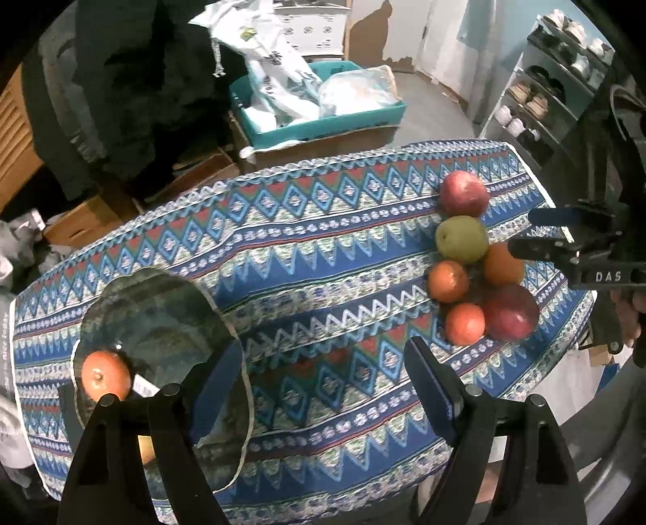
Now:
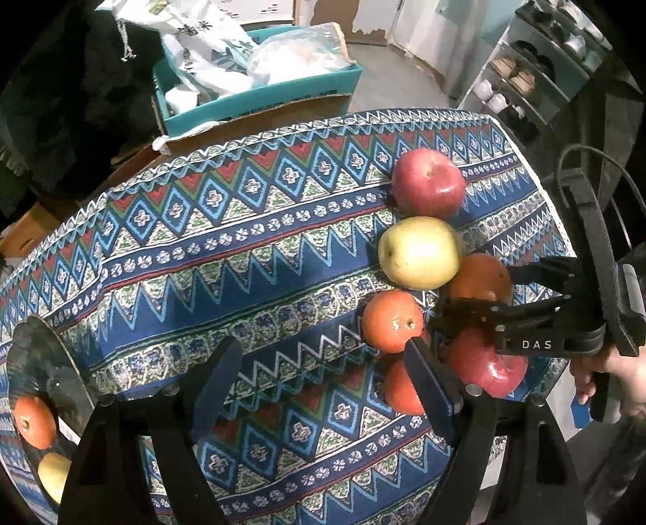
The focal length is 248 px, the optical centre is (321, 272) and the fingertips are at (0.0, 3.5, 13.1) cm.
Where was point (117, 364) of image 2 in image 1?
[249, 305]
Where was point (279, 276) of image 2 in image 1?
[373, 250]
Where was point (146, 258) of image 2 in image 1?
[275, 230]
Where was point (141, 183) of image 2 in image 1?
[261, 178]
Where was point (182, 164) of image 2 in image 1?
[294, 168]
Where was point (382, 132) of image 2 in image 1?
[430, 159]
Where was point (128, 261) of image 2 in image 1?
[260, 230]
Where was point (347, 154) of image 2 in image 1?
[409, 173]
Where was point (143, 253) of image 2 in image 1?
[272, 226]
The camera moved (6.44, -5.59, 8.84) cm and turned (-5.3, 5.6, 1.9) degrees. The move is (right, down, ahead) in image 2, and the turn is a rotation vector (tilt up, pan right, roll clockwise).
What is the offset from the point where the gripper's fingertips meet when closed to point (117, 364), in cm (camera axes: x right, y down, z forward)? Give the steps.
Match in image 1: (249, 305)
Lens distortion: too large to triangulate
Estimated depth ~ 13.0 cm
Right of the camera ~ -15.5 cm
Down from the camera ~ 7.0 cm
From the fingertips = (right, down, depth) - fingertips = (-15.5, 7.0, 13.0) - (0.0, 3.5, 13.1) = (-15.5, 3.5, -0.1) cm
Is that point where the fingertips would close? no
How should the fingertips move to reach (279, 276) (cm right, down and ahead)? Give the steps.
Match in image 1: (373, 250)
Lens distortion: small
Without the rotation = (373, 250) rotated by (5.3, -5.6, -1.9) degrees = (347, 226)
Disparity in x = 347 - 279 = 68 px
Pixels from centre = 347 - 321 = 26 px
Depth = (focal length * move right - pixels from centre * move ahead) / disparity = (248 * 6.44 - 26 * 8.84) / 68 = (1597.12 - 229.84) / 68 = 1367.28 / 68 = 20.1 cm
Right of the camera = (x - centre x) * depth / focal length = (279 - 321) * 20.1 / 248 = -3.4 cm
Down from the camera = (y - centre y) * depth / focal length = (276 - 272) * 20.1 / 248 = 0.3 cm
From the fingertips = (right, down, depth) - fingertips = (-3.4, 0.3, 20.1) - (0.0, 3.5, 13.1) = (-3.4, -3.2, 7.0) cm
Is that point where the fingertips would close? no
